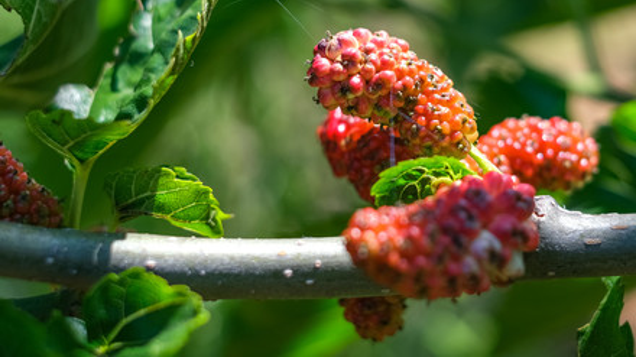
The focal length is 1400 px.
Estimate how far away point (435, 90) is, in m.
0.175
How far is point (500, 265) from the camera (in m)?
0.161
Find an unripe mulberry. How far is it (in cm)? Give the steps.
Location: (447, 239)
Opposite edges: (353, 259), (532, 221)
Size in the image = √((532 − 353)² + (259 − 221)²) = 183 px
Physical size ≈ 2.1 cm
Distance from the camera = focal length × physical size / size in the image = 1400 × 2.1 / 183 = 16.1 cm
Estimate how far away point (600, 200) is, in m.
0.233
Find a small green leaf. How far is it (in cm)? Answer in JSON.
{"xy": [143, 48], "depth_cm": 19.3}
